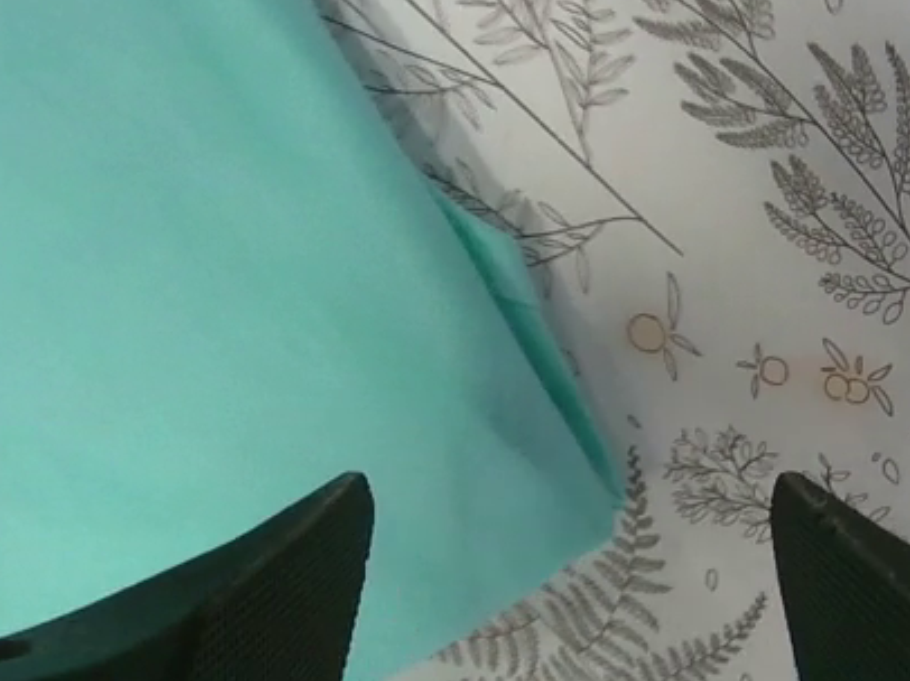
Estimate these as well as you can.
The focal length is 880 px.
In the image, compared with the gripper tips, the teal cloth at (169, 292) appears higher.
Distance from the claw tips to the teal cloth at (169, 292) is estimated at 0.11 m.
